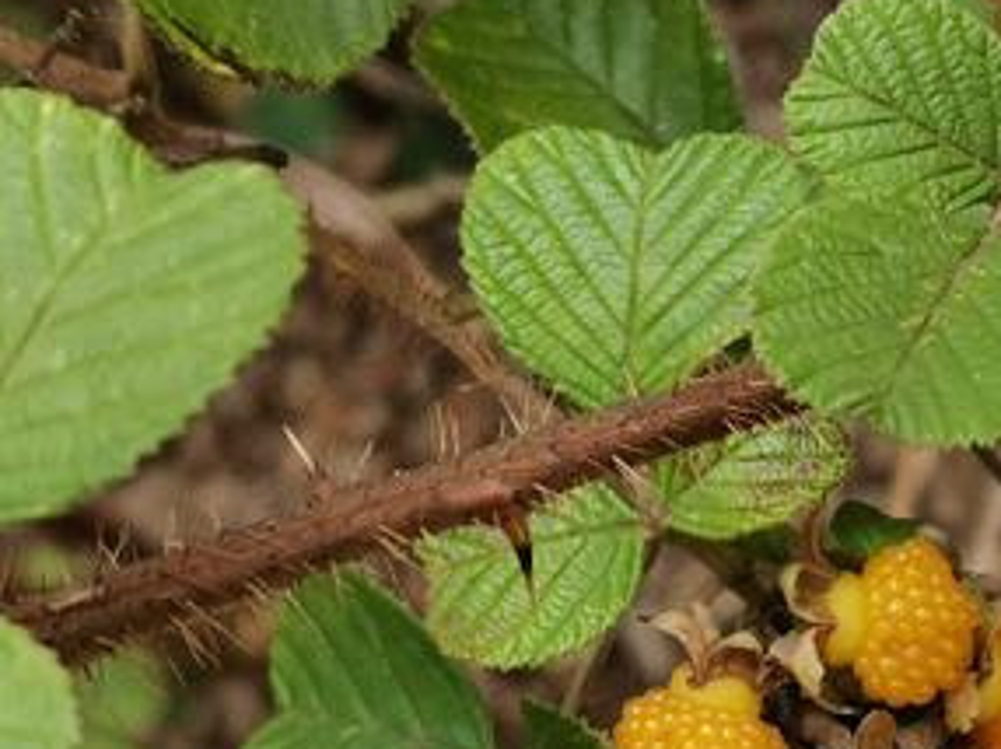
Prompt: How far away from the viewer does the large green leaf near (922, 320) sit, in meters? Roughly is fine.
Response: 0.24 m

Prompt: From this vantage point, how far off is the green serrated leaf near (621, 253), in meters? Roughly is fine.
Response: 0.27 m

